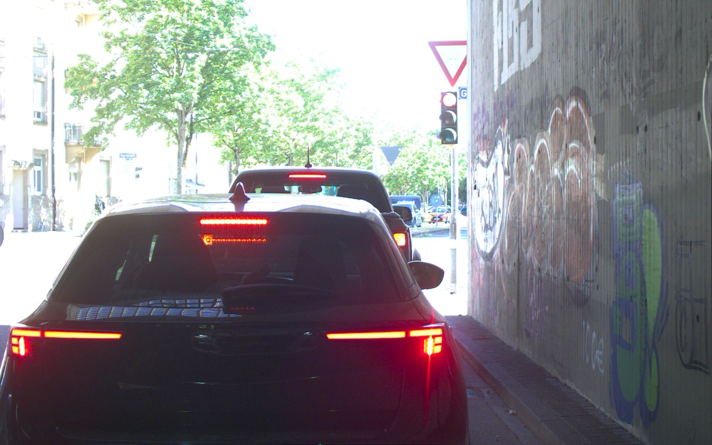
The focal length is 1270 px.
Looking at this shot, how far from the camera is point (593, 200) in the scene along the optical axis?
902 centimetres

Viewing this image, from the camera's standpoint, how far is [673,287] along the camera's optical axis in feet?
22.6

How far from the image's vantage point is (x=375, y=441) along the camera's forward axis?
14.6 feet

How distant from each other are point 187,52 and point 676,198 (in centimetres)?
5106

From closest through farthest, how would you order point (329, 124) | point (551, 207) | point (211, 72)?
point (551, 207) < point (211, 72) < point (329, 124)

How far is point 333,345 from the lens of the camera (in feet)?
14.0

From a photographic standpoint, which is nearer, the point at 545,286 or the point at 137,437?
the point at 137,437

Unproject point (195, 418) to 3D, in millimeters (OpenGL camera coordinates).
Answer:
(-536, -677, -4311)

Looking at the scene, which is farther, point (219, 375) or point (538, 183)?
point (538, 183)

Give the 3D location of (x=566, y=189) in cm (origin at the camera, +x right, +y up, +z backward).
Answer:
(167, 22, -996)

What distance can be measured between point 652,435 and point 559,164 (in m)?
3.43

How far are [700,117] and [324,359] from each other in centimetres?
299

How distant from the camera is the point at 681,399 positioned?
265 inches

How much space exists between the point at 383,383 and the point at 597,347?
485 centimetres

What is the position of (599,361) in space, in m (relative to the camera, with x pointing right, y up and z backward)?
(1.72, -0.99, -8.88)

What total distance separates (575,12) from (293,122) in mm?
57775

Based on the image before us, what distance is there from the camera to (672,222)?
272 inches

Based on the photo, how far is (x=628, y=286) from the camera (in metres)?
8.01

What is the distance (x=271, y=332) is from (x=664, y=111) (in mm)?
3594

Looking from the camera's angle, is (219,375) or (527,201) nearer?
(219,375)

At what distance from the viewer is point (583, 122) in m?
9.45

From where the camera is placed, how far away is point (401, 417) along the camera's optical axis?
4336mm

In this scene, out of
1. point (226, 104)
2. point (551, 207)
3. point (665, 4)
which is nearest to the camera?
point (665, 4)
